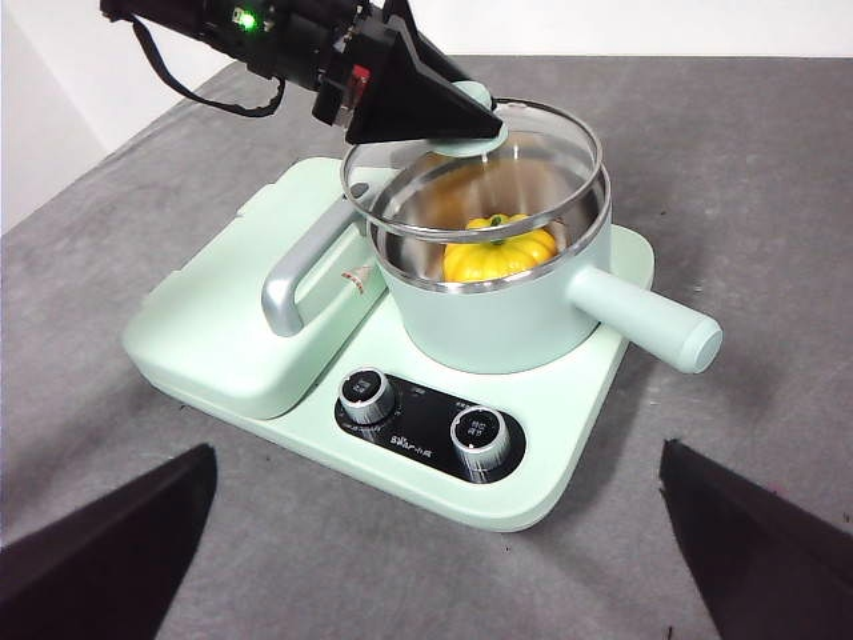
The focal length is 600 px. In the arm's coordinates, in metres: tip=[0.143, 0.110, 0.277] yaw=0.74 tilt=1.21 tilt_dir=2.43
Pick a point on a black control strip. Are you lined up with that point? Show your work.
Black control strip: at (423, 428)
Where the gripper would land, going straight down: below the image
Gap right in the image ≈ -0.067 m
Gap up in the image ≈ 0.158 m
Image right, in the arm's axes = (cos(yaw), sin(yaw)) = (cos(0.74), sin(0.74)) = (0.738, 0.674)
Image up, in the arm's axes = (-sin(yaw), cos(yaw)) = (-0.674, 0.738)
Move = gap right * image right + gap up * image up = -0.067 * (0.738, 0.674) + 0.158 * (-0.674, 0.738) = (-0.156, 0.071) m
Goal = tip + move = (0.143, 0.110) + (-0.156, 0.071) = (-0.013, 0.181) m
Distance to move = sqrt((-0.156)^2 + 0.071^2) = 0.171 m
Lined up (within 0.02 m)? 0.171 >= 0.02, so no
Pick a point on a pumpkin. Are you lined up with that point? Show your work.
Pumpkin: at (497, 252)
Where the gripper would land, going straight down: below the image
Gap right in the image ≈ -0.001 m
Gap up in the image ≈ 0.251 m
Image right, in the arm's axes = (cos(yaw), sin(yaw)) = (cos(0.74), sin(0.74)) = (0.738, 0.674)
Image up, in the arm's axes = (-sin(yaw), cos(yaw)) = (-0.674, 0.738)
Move = gap right * image right + gap up * image up = -0.001 * (0.738, 0.674) + 0.251 * (-0.674, 0.738) = (-0.170, 0.185) m
Goal = tip + move = (0.143, 0.110) + (-0.170, 0.185) = (-0.027, 0.295) m
Distance to move = sqrt((-0.170)^2 + 0.185^2) = 0.251 m
Lined up (within 0.02 m)? 0.251 >= 0.02, so no
